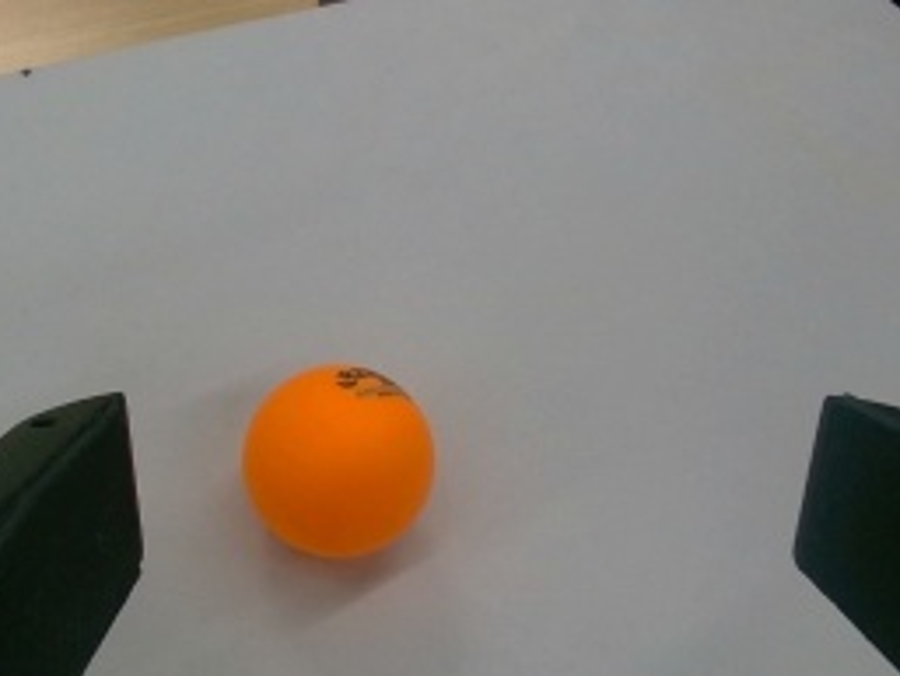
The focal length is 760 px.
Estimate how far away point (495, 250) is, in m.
0.231
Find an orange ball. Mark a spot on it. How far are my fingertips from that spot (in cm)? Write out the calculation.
Where the fingertips would meet: at (456, 434), depth ~ 11.2 cm
Orange ball: at (337, 460), depth ~ 14.5 cm
Forward = object depth - fingertip depth = 14.5 - 11.2 = 3.3 cm
Right of the fingertips ~ -2.0 cm
Down from the fingertips ~ 0.6 cm
Straight-line distance = sqrt(forward**2 + right**2 + down**2) = sqrt(3.3**2 + (-2.0)**2 + 0.6**2) = 3.9 cm
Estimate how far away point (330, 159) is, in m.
0.236
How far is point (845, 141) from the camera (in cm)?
30.3
